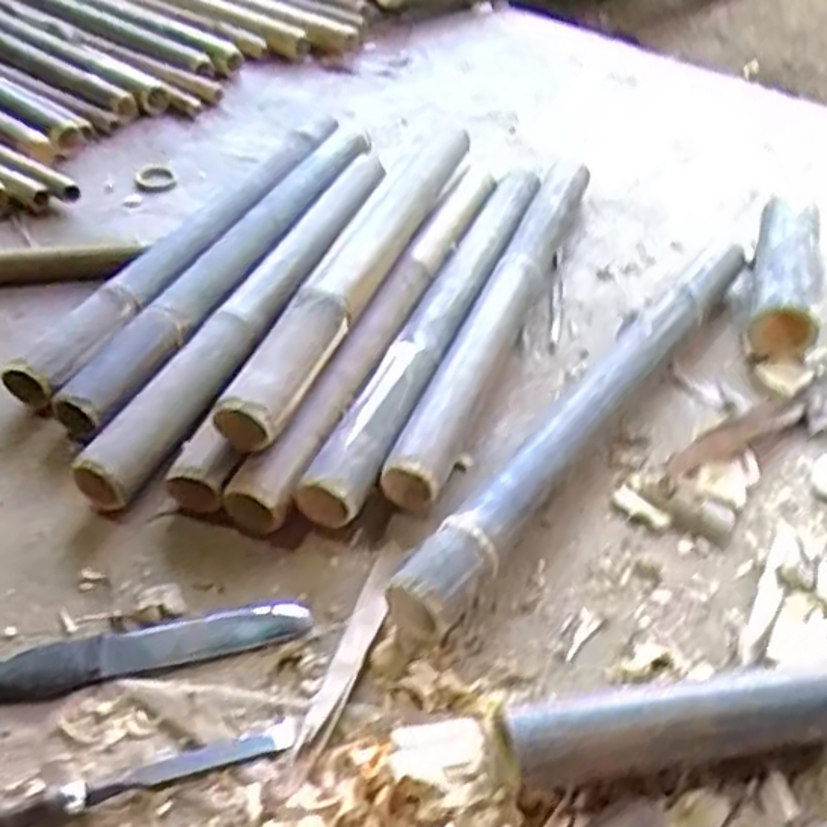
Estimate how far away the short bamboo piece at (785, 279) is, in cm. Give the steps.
Endpoints: (781, 197), (766, 359)
True size ≈ 19.2 cm
Size in pixels = √((781 - 766)² + (359 - 197)²) = 163 px
Focal length ≈ 890 px
Depth = focal length × true size / size in pixels = 890 × 19.2 / 163 = 104.8 cm
